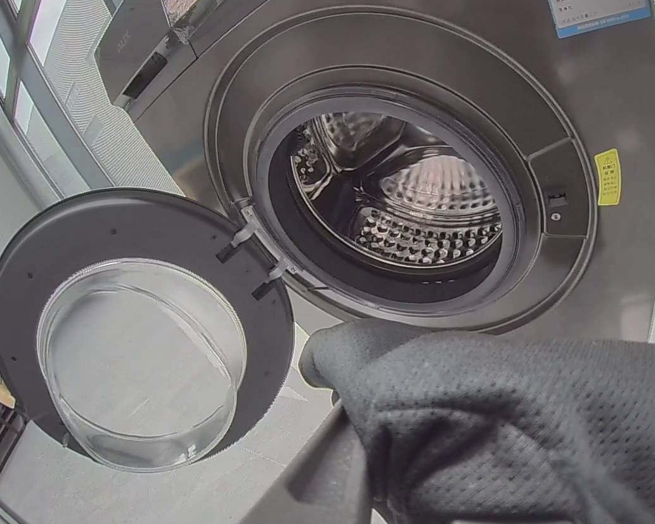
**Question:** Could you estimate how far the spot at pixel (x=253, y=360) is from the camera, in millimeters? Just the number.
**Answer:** 519

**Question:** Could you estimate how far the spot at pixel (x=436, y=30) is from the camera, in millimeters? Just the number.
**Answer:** 187

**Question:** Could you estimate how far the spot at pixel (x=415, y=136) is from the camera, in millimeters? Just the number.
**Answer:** 563

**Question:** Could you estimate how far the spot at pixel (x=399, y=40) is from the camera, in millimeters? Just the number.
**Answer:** 207

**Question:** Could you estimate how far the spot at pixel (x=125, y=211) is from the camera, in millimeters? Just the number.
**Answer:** 382

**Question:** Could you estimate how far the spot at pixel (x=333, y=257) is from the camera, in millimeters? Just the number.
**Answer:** 510

